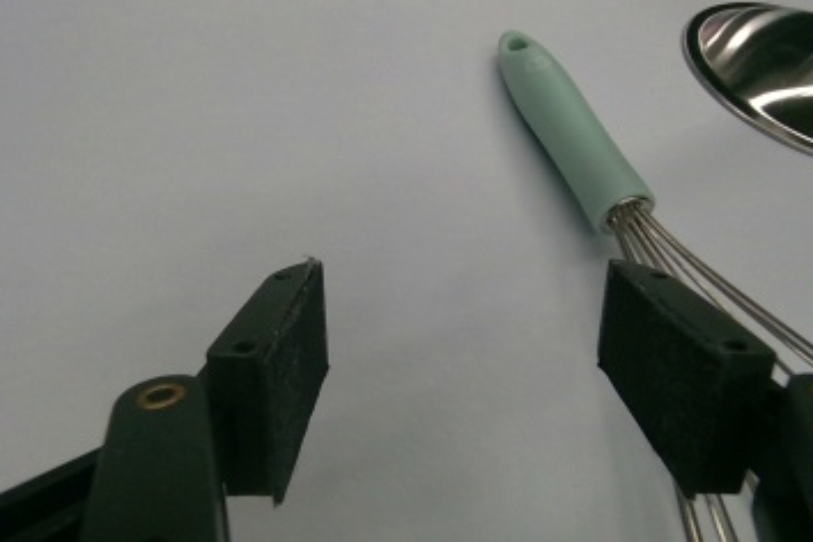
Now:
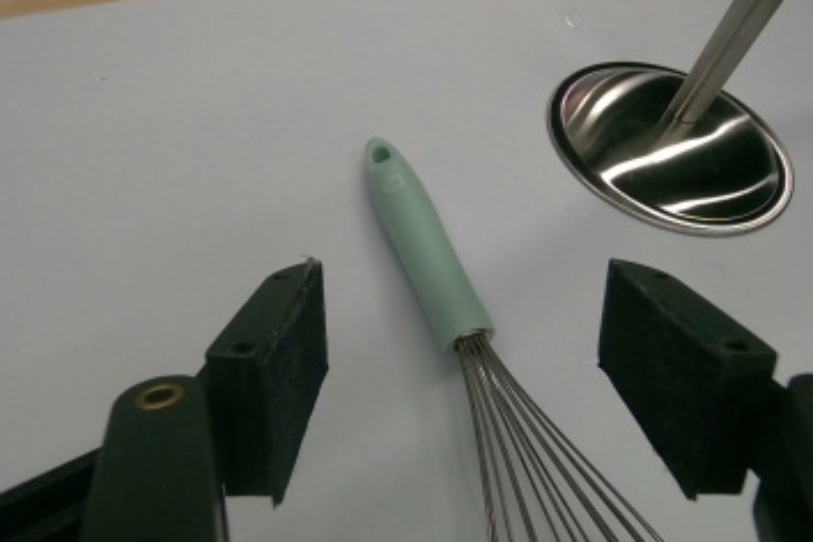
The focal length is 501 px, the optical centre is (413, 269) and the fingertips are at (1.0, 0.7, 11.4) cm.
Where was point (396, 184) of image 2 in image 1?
[539, 65]
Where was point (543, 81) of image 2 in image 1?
[683, 5]
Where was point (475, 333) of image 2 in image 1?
[633, 200]
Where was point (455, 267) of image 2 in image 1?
[605, 142]
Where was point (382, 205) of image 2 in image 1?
[520, 88]
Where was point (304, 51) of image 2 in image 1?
out of view
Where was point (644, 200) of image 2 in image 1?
[800, 129]
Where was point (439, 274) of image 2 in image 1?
[587, 148]
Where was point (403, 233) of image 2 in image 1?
[546, 111]
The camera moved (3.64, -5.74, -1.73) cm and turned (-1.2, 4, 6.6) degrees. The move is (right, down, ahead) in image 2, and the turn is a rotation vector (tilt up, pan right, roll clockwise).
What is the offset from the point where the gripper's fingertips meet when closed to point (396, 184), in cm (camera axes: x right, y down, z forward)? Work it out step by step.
Same point in image 1: (539, 65)
Lens distortion: small
With the camera's turn undone = (539, 65) rotated by (1.2, -4, -6.6) degrees = (479, 44)
Parallax in y = 44 - 184 = -140 px
Pixels from centre = 44 - 269 = -225 px
Depth = (focal length * move down - pixels from centre * move ahead) / parallax = (501 * (-5.74) - (-225) * (-1.73)) / (-140) = (-2875.74 - 389.25) / (-140) = -3264.99 / (-140) = 23.3 cm
Right of the camera = (x - centre x) * depth / focal length = (396 - 413) * 23.3 / 501 = -0.8 cm
Down from the camera = (y - centre y) * depth / focal length = (184 - 269) * 23.3 / 501 = -4.0 cm
Offset = (right, down, depth) - fingertips = (-0.8, -4.0, 23.3) - (1.0, 0.7, 11.4) = (-1.8, -4.7, 11.9) cm
Is that point where the fingertips would close? no
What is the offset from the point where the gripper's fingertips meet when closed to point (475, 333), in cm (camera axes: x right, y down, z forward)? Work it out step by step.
Same point in image 1: (633, 200)
Lens distortion: small
With the camera's turn undone = (633, 200) rotated by (1.2, -4, -6.6) degrees = (584, 169)
Parallax in y = 169 - 333 = -164 px
Pixels from centre = 169 - 269 = -100 px
Depth = (focal length * move down - pixels from centre * move ahead) / parallax = (501 * (-5.74) - (-100) * (-1.73)) / (-164) = (-2875.74 - 173) / (-164) = -3048.74 / (-164) = 18.6 cm
Right of the camera = (x - centre x) * depth / focal length = (475 - 413) * 18.6 / 501 = 2.3 cm
Down from the camera = (y - centre y) * depth / focal length = (333 - 269) * 18.6 / 501 = 2.4 cm
Offset = (right, down, depth) - fingertips = (2.3, 2.4, 18.6) - (1.0, 0.7, 11.4) = (1.3, 1.7, 7.2) cm
Is that point where the fingertips would close? no
